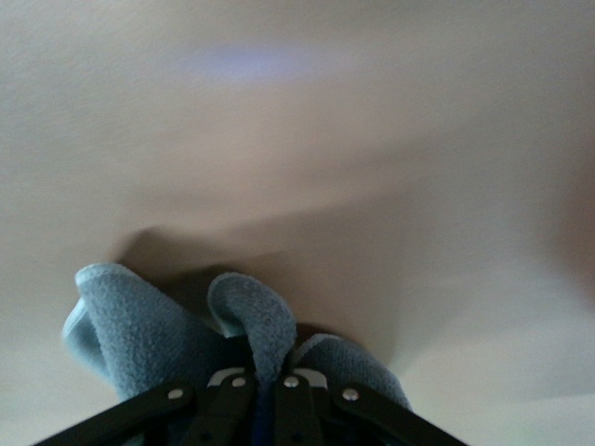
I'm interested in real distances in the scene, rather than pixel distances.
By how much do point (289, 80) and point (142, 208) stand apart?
0.083 meters

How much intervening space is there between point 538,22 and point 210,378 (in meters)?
0.170

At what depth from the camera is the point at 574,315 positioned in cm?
21.3

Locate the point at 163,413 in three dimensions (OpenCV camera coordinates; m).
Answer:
(-0.039, 0.054, 0.101)

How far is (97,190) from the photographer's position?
149 mm

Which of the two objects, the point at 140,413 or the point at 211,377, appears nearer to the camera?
the point at 140,413

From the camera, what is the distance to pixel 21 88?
0.124 m

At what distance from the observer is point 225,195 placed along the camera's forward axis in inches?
6.05

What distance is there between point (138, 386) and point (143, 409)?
1.03 inches

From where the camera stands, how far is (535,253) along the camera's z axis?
18.1 centimetres

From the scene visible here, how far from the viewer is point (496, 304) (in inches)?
7.99

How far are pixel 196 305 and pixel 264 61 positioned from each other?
0.420 feet

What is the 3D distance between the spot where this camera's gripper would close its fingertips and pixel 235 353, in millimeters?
25

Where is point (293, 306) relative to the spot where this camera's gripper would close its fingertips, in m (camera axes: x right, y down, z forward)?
(0.007, -0.015, 0.033)

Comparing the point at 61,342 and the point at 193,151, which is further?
the point at 61,342

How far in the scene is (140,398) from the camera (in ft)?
0.353

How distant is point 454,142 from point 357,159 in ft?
0.128

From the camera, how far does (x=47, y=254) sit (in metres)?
0.168

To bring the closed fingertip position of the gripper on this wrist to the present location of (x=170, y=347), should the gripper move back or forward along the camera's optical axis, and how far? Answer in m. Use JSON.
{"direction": "back", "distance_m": 0.031}

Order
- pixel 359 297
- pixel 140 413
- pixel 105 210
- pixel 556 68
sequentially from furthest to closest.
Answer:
pixel 359 297, pixel 105 210, pixel 556 68, pixel 140 413

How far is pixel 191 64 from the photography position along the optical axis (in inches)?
4.82

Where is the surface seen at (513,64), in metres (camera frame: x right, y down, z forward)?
(0.076, -0.057, 0.127)

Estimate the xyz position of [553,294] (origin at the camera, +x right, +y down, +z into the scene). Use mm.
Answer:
(143, 39, 200)

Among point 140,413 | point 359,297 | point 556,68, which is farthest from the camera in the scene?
point 359,297

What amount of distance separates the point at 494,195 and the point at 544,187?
22 mm

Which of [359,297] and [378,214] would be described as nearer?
[378,214]

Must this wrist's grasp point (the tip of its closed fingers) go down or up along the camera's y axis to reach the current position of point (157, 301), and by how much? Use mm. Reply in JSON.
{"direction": "up", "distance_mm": 29}
